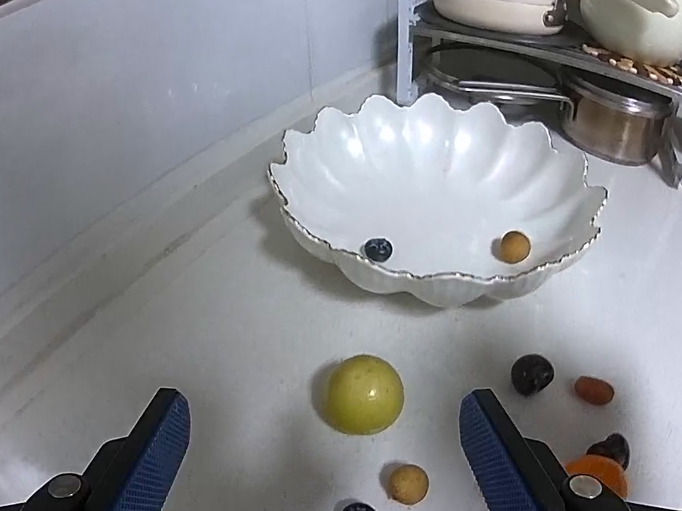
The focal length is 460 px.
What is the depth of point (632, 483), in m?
0.219
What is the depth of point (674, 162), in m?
0.458
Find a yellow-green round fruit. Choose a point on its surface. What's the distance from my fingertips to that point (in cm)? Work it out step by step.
Where the fingertips would meet: at (323, 393), depth ≈ 13.1 cm
Yellow-green round fruit: at (364, 400), depth ≈ 24.5 cm
Ahead = object depth − fingertip depth = 24.5 − 13.1 = 11.4 cm
Right of the fingertips ≈ 2.2 cm
Down from the fingertips ≈ 3.5 cm
Straight-line distance = √(ahead² + right² + down²) = √(11.4² + 2.2² + 3.5²) = 12.1 cm
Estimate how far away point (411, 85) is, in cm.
55.4
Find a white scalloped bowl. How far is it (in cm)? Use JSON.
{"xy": [434, 178], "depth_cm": 45.1}
